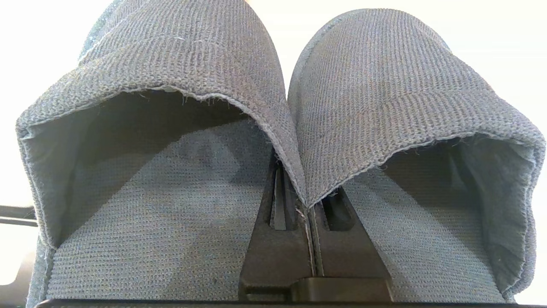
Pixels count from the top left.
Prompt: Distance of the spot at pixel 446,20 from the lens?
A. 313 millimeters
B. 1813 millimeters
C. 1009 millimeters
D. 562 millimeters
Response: D

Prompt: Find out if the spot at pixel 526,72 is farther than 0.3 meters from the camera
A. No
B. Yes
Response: B

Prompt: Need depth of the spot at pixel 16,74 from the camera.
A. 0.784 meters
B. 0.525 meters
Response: B

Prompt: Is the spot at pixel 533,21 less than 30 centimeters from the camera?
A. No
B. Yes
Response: A

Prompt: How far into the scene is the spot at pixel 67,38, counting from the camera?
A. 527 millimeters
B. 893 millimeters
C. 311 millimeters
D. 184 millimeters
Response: A

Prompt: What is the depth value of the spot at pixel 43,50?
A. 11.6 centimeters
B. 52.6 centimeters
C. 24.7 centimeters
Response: B

